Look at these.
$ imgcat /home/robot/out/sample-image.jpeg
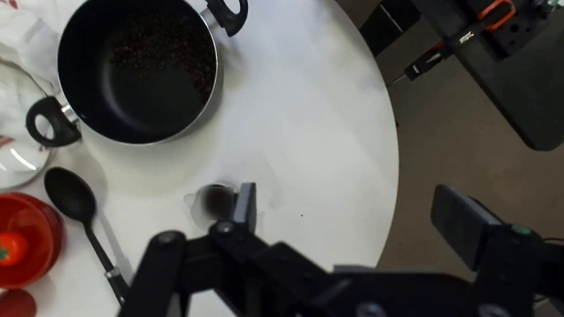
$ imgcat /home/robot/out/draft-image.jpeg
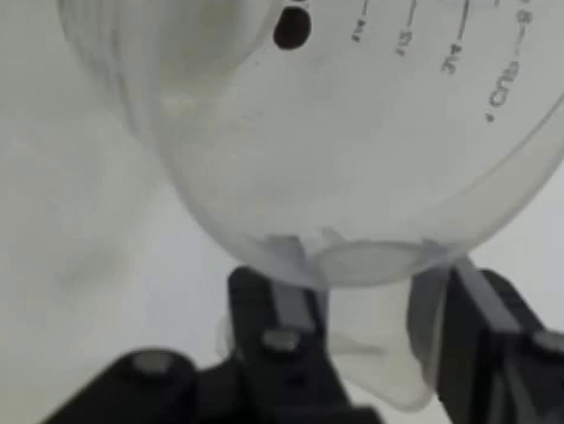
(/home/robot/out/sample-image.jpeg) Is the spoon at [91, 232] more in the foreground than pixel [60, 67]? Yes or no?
No.
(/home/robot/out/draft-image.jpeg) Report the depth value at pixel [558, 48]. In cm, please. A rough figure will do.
Roughly 16 cm.
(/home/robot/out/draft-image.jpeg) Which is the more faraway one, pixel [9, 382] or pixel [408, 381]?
Pixel [9, 382].
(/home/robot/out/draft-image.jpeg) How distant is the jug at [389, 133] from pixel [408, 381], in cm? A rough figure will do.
Roughly 5 cm.
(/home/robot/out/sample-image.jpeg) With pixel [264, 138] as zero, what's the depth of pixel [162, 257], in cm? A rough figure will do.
Roughly -50 cm.
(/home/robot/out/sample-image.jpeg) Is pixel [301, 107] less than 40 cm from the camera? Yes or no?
No.
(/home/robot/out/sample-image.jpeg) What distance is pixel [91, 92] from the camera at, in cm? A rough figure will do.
Roughly 55 cm.
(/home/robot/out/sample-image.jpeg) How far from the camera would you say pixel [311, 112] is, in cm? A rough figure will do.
Roughly 60 cm.
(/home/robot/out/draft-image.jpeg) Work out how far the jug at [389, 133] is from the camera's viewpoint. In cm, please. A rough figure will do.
Roughly 18 cm.
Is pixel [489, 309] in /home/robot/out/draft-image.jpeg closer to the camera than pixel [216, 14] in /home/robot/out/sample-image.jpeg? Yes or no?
Yes.
